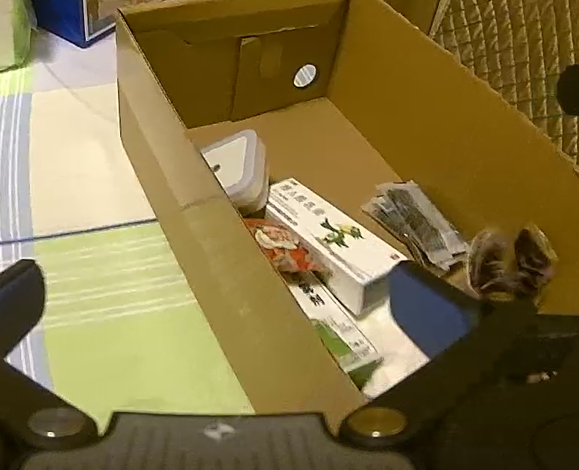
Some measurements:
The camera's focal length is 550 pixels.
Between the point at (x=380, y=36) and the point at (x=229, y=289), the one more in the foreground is the point at (x=229, y=289).
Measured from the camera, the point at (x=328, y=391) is 22cm away.
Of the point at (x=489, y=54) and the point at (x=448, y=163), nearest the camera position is the point at (x=448, y=163).
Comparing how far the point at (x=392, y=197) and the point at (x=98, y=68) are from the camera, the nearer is the point at (x=392, y=197).
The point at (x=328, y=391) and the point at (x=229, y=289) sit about 9cm from each other.
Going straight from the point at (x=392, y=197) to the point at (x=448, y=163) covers 5cm.
